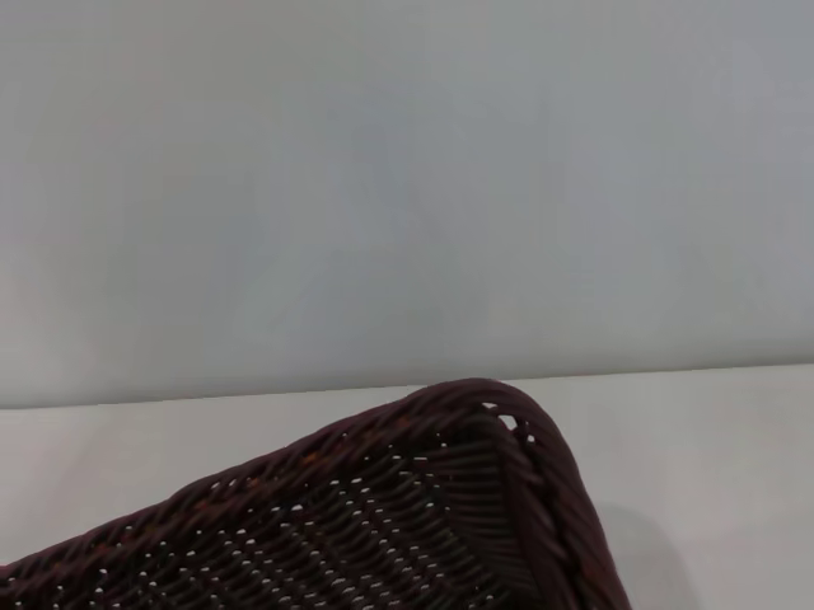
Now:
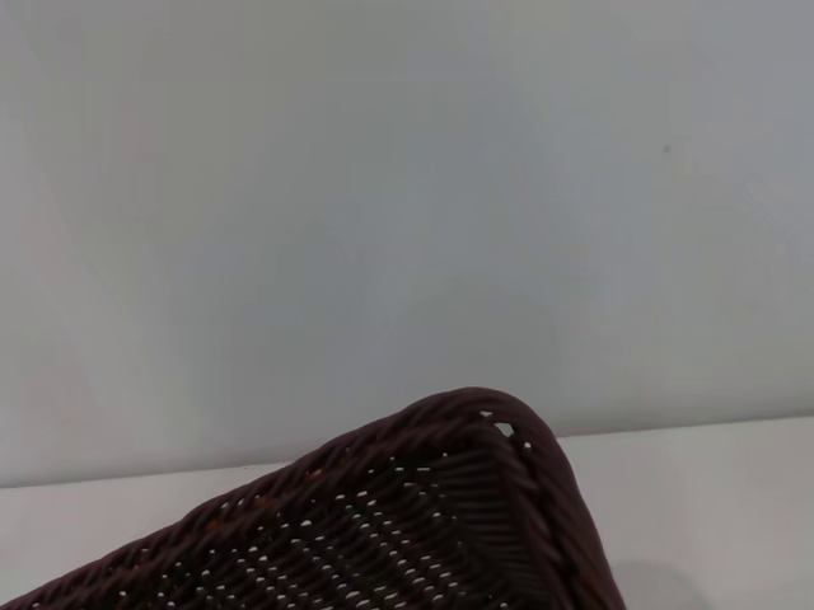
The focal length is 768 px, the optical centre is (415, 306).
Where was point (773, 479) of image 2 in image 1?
[634, 430]
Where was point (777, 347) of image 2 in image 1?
[650, 302]
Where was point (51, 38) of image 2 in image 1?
out of view
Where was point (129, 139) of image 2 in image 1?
out of view
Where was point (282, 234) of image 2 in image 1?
[155, 180]
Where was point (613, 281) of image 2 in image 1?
[494, 237]
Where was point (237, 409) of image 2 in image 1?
[122, 352]
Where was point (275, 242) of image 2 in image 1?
[147, 187]
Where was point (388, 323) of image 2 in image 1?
[272, 272]
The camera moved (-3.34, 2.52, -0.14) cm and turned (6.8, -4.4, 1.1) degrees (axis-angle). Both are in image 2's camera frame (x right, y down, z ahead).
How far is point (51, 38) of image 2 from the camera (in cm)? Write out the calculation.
In image 1: out of view, so can't triangulate
Depth ~ 36.5 cm
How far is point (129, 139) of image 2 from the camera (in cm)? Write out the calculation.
In image 1: out of view, so can't triangulate
Depth ~ 39.8 cm
